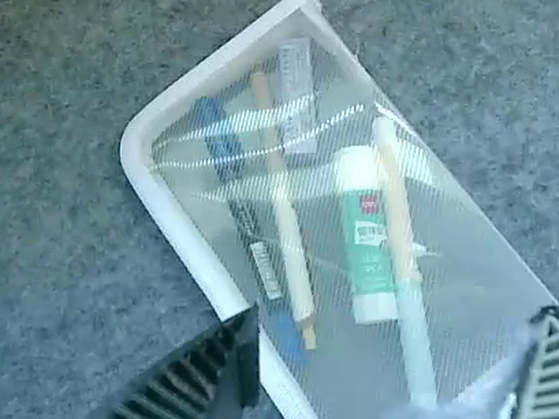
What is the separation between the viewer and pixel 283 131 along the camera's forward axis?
311 millimetres

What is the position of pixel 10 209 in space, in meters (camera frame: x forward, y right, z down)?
(0.326, -0.142, 0.000)

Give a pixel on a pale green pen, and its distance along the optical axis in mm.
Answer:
(403, 285), 283 mm

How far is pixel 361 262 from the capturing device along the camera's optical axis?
28.8 centimetres

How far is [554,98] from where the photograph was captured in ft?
0.959

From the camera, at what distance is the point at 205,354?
0.374 ft

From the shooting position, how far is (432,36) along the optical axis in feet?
1.018

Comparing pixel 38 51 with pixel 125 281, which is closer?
pixel 125 281

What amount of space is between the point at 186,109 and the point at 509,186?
163mm

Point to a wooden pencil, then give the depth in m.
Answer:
(286,229), 0.298 m

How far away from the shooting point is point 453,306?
0.909 feet

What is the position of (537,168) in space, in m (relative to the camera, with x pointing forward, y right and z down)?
(0.286, 0.119, -0.019)

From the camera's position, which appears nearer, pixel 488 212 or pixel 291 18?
pixel 488 212

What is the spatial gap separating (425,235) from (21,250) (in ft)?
0.670

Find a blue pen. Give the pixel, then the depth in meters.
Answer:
(238, 204), 0.305 meters

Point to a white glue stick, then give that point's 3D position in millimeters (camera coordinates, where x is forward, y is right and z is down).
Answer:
(364, 238), at (291, 40, 14)

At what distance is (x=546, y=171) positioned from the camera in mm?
285

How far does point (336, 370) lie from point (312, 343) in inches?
0.65

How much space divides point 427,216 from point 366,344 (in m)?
0.066

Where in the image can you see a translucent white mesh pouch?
(454, 270)

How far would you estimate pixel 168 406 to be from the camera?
0.097m
